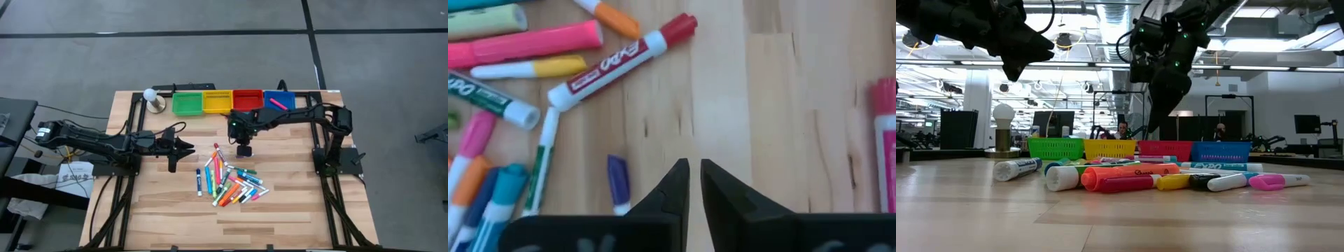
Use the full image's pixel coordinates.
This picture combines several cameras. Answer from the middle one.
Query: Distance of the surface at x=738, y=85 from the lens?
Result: 18.0 centimeters.
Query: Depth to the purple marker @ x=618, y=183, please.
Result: 16.7 centimeters.
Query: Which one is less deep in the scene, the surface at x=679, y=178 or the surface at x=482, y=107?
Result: The surface at x=679, y=178.
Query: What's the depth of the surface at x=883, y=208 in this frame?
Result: 17.4 centimeters.
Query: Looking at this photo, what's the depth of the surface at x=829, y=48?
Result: 18.0 centimeters.
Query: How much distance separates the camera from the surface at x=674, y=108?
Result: 17.9 centimeters.
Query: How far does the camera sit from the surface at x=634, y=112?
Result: 17.9 centimeters.
